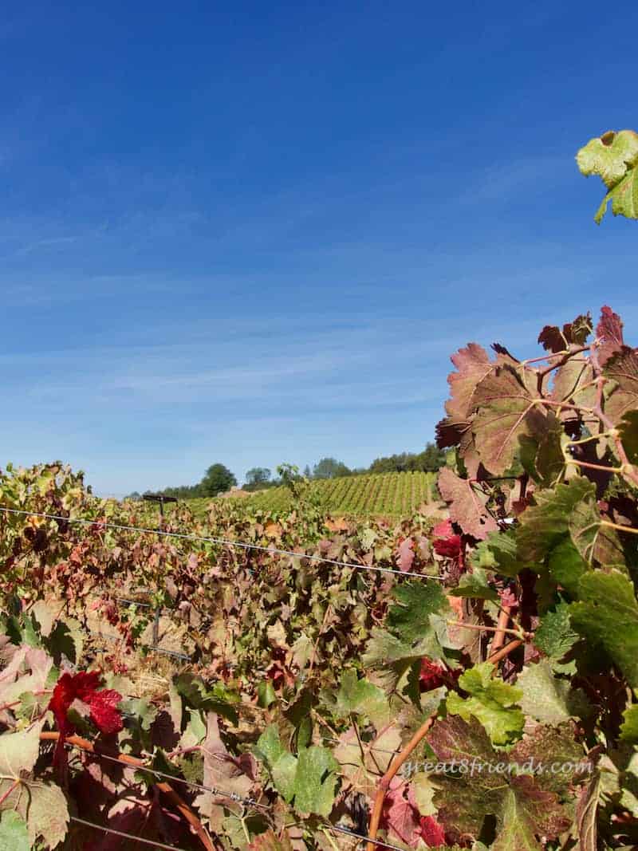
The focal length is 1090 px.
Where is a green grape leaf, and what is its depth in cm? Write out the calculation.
Position in the image: (490, 789)
Edge pixels: (429, 736), (555, 837)
Span in the image = √((555 − 429)² + (837 − 736)²) = 161 px
Actual span ≈ 16.1 cm
Depth = focal length × actual span ÷ span in the image = 1090 × 16.1 ÷ 161 = 109.0 cm
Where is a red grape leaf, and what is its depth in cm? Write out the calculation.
Position in the image: (505, 416)
Edge pixels: (492, 473), (515, 369)
Span in the image = √((515 − 492)² + (473 − 369)²) = 107 px
Actual span ≈ 11.2 cm
Depth = focal length × actual span ÷ span in the image = 1090 × 11.2 ÷ 107 = 114.1 cm
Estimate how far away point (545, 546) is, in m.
1.098
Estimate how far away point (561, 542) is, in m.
1.096
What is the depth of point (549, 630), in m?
1.116
